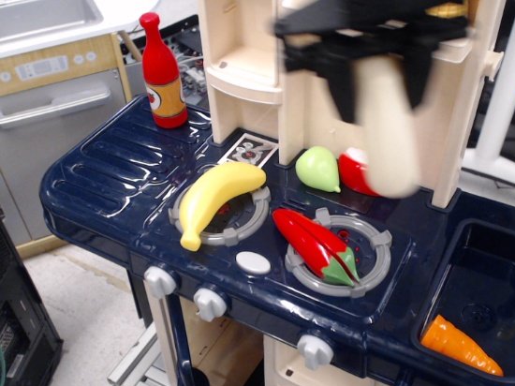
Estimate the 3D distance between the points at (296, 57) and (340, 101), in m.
0.04
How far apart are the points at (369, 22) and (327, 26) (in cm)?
2.1
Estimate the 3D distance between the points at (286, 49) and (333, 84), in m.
0.03
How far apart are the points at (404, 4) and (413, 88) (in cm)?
5.4
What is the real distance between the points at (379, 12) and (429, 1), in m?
0.03
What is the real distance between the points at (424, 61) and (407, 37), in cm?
1.5
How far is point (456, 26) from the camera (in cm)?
29.2
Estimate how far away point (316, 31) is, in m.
0.28
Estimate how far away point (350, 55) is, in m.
0.30
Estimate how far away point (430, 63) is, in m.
0.30
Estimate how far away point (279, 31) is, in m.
0.28
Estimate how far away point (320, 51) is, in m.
0.30
